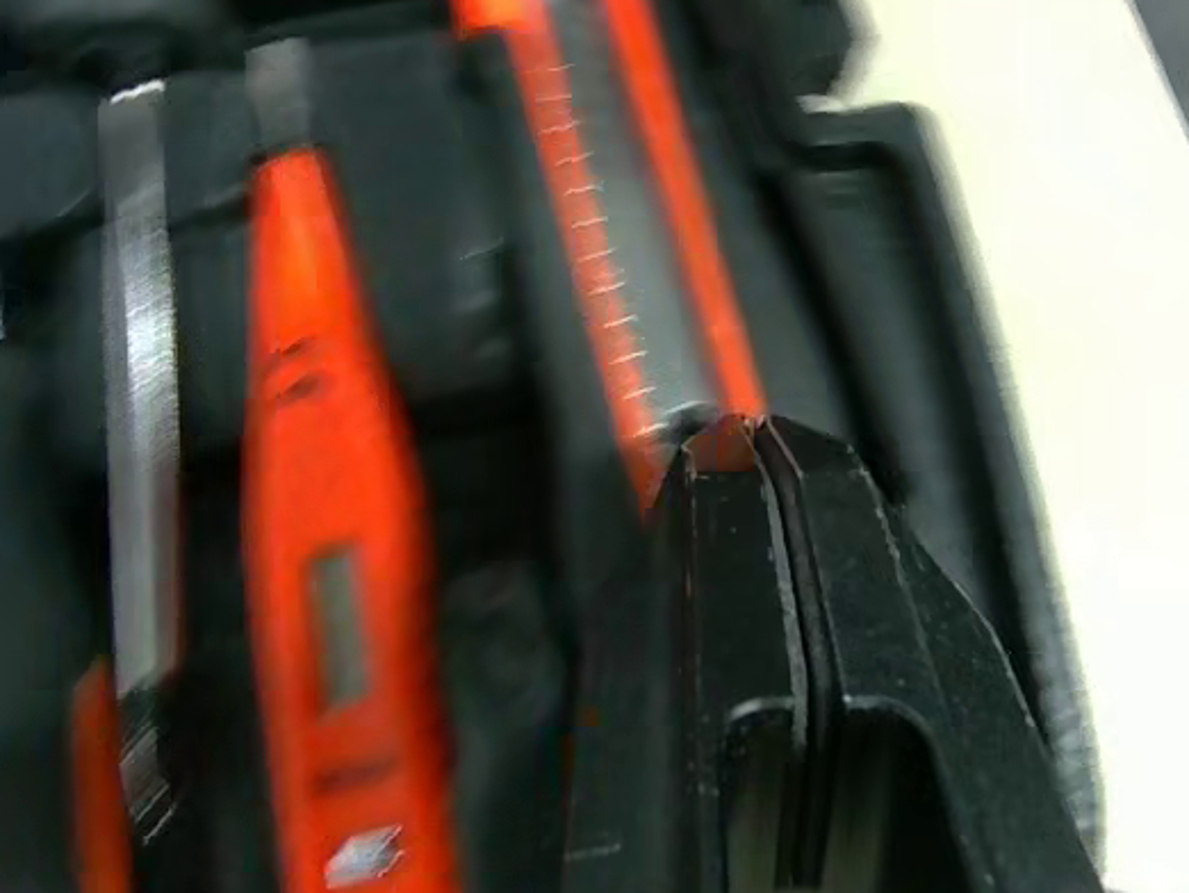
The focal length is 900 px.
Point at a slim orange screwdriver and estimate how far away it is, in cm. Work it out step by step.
Position in the image: (340, 559)
Edge pixels: (245, 500), (420, 485)
Span in the image = √((420 - 245)² + (500 - 485)²) = 176 px
Actual span ≈ 2.0 cm
Depth = focal length · actual span / span in the image = 900 · 2.0 / 176 = 10.2 cm
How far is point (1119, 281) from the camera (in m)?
0.135
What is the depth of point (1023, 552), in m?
0.098
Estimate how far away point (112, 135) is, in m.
0.114
